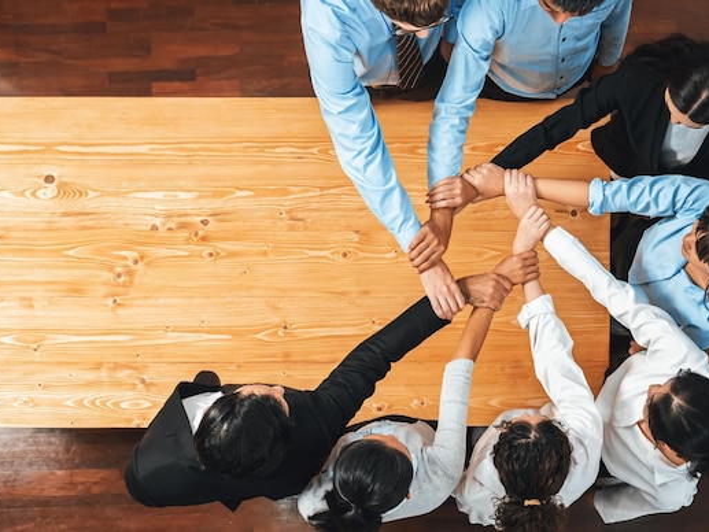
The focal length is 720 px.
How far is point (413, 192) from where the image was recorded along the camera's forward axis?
215cm

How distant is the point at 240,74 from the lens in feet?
9.34

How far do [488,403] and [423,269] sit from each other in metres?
0.47

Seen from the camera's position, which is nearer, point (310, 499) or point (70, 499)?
point (310, 499)

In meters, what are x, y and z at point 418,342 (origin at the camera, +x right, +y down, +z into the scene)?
(0.17, 0.20, 1.86)

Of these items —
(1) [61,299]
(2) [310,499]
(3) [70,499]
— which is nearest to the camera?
(2) [310,499]

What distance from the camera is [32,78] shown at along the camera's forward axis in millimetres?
2837

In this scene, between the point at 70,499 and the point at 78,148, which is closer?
the point at 78,148

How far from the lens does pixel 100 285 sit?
6.98ft

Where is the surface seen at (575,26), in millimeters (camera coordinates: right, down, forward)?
(550, -596, 1796)

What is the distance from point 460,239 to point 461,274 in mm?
106

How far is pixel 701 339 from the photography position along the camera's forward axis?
183 centimetres

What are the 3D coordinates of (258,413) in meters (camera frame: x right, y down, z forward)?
(-0.21, 0.32, 1.57)

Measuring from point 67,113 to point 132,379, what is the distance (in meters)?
0.82

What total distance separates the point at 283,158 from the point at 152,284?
1.76ft

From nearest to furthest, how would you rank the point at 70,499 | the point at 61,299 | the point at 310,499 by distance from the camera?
1. the point at 310,499
2. the point at 61,299
3. the point at 70,499

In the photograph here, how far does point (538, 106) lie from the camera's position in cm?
217

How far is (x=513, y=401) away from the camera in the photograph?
2.10m

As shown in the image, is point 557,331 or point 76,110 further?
point 76,110

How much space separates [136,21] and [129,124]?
2.89 ft

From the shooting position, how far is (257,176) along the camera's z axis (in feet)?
7.07

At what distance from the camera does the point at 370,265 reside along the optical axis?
2.13m

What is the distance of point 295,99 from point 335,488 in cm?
117
